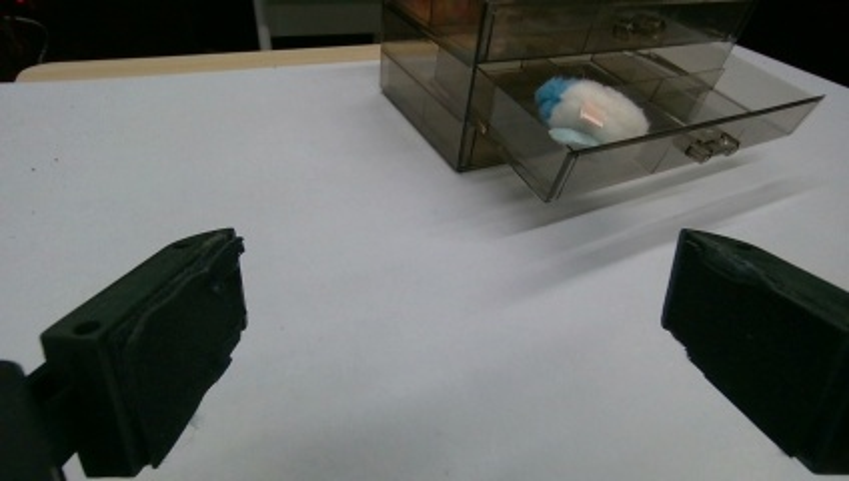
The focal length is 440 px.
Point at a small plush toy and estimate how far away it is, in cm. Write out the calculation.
Pixel: (593, 117)
Endpoints: (539, 111), (641, 111)
Span in the image = 641 - 539 = 102 px
Physical span ≈ 5.0 cm
Depth = focal length × physical span / span in the image = 440 × 5.0 / 102 = 21.6 cm
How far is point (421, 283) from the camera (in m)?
0.209
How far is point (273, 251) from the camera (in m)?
0.215
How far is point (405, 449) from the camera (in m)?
0.150
